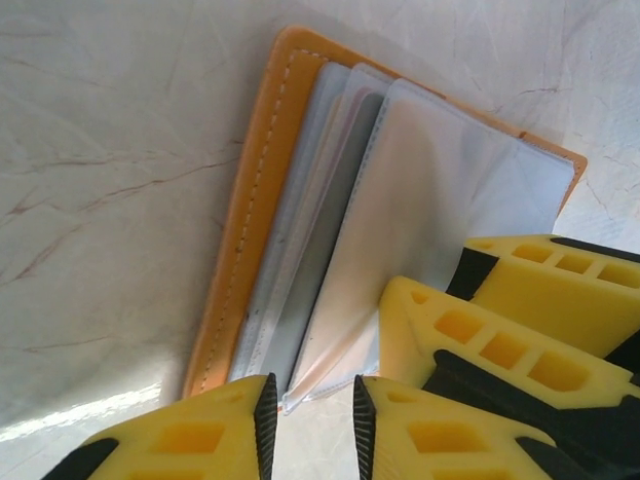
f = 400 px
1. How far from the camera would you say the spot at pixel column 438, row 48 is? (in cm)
10.7 centimetres
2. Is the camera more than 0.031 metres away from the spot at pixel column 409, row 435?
Yep
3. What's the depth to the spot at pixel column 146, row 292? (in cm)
8.6 centimetres
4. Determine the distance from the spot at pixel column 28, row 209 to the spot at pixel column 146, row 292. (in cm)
2.8 centimetres
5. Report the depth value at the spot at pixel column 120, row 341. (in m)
0.087 metres
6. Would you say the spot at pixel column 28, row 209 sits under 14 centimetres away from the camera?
Yep
